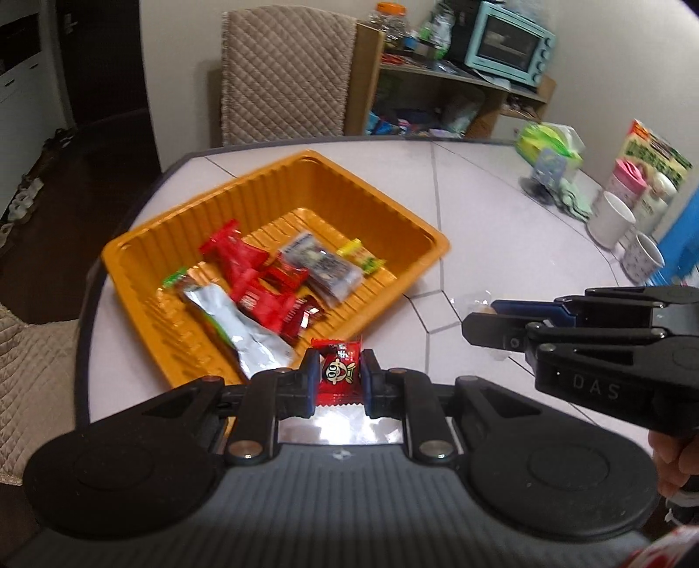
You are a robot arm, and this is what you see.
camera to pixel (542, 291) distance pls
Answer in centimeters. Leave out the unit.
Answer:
38.5
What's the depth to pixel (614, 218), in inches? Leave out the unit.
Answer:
17.2
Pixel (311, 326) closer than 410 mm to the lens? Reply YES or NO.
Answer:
YES
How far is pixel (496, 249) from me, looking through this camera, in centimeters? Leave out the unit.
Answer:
42.3
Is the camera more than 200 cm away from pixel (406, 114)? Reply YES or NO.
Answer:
NO
